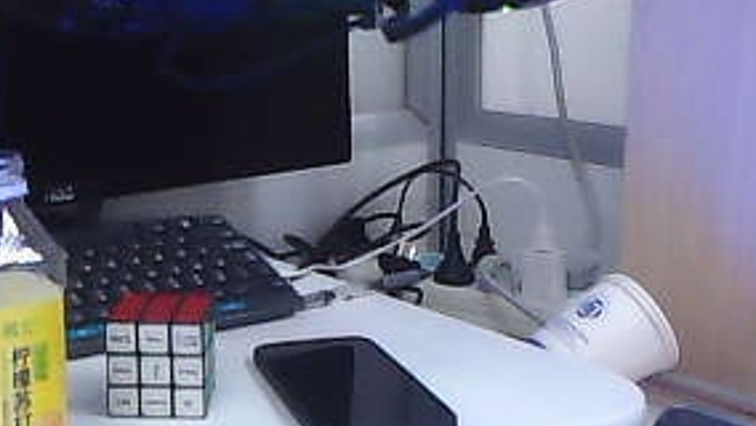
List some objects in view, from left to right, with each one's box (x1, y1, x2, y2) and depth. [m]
- rubik's cube: [106, 290, 213, 418], 0.701 m
- white power adapter: [516, 210, 570, 317], 1.027 m
- white paper cup: [532, 274, 679, 381], 0.833 m

